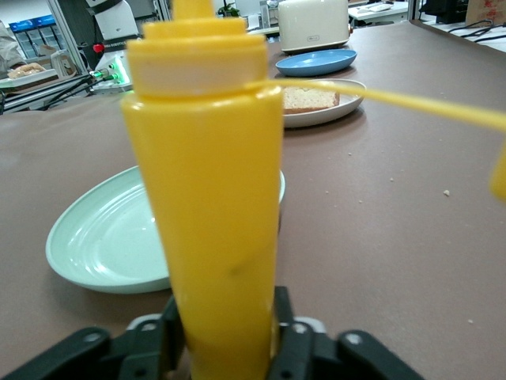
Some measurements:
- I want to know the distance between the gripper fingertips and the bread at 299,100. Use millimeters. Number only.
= 374
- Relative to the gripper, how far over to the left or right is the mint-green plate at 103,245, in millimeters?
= left by 115
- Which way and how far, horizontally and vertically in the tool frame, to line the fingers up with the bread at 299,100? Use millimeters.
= right by 82, then up by 162
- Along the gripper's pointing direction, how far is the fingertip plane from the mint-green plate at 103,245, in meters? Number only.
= 0.092
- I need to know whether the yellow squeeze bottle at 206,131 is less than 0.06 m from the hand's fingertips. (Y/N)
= N
